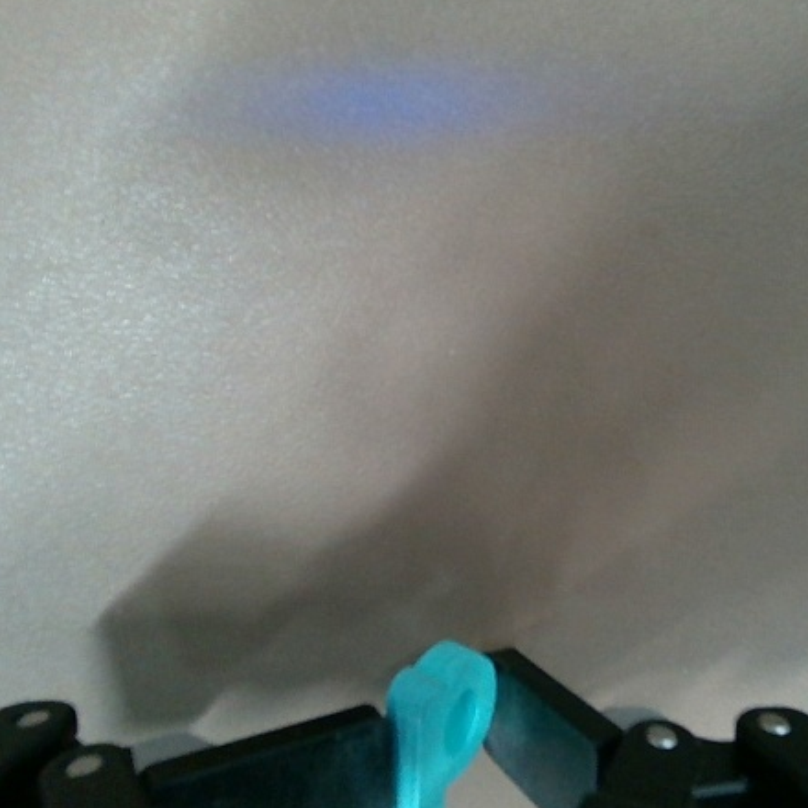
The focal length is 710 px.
<question>Distance between end-effector fingertips and the teal letter?
[A] 42 millimeters
[B] 26 millimeters</question>
<answer>[A] 42 millimeters</answer>
